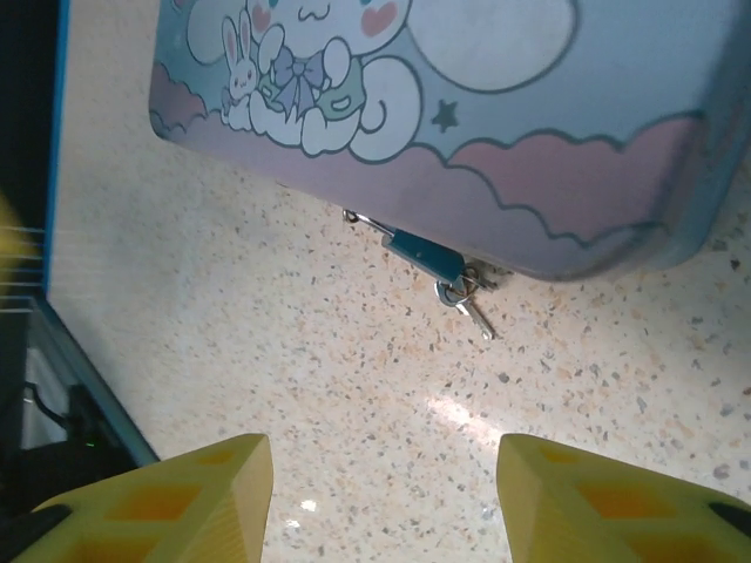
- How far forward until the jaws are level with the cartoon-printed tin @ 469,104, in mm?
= 18
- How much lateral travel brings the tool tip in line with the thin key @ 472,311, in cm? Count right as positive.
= 3.2
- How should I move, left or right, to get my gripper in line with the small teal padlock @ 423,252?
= right
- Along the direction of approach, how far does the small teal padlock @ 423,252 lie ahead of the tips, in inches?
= 2.6
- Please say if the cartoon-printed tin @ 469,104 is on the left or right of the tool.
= right
